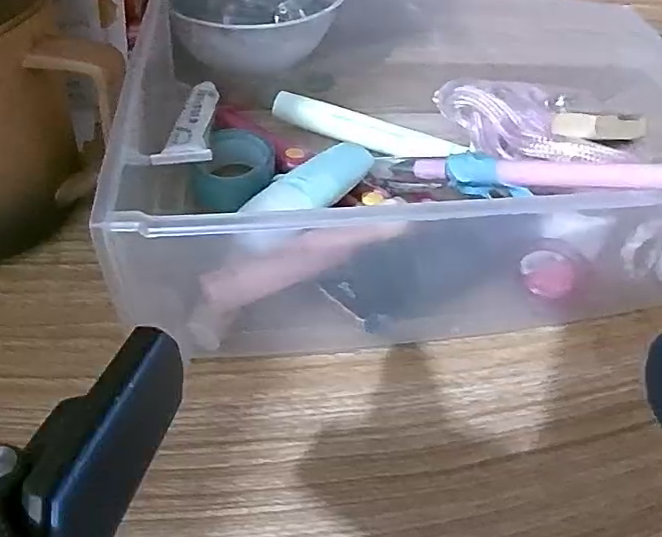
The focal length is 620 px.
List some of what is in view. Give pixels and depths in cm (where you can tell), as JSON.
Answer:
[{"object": "teal tape roll", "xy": [236, 170], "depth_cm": 26.1}, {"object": "small bowl", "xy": [256, 36], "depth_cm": 28.7}, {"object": "clear plastic bin", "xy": [417, 290]}, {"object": "pale blue tube", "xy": [306, 192], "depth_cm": 23.3}, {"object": "blue clip", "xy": [473, 171], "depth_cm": 22.5}]

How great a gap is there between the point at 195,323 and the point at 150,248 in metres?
0.040

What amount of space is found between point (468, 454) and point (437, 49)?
20.4 cm

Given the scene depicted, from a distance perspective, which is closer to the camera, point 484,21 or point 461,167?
point 461,167

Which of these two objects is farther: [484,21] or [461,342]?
[484,21]

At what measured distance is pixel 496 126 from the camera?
26.0cm

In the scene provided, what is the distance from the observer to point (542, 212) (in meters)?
0.176

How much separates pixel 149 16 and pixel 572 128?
179mm

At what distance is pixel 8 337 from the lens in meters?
0.217

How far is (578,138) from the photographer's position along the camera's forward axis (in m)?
0.224

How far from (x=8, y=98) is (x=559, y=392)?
227 millimetres

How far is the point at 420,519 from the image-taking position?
0.604 feet

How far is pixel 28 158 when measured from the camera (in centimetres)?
21.5

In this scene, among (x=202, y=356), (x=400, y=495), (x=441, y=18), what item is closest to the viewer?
(x=400, y=495)

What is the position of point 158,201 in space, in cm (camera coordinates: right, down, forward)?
(-6.4, -2.3, 22.0)

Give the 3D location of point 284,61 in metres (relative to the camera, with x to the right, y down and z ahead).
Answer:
(-0.025, -0.105, 0.301)

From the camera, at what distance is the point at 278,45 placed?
0.292 metres

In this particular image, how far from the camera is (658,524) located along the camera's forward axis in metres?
0.178
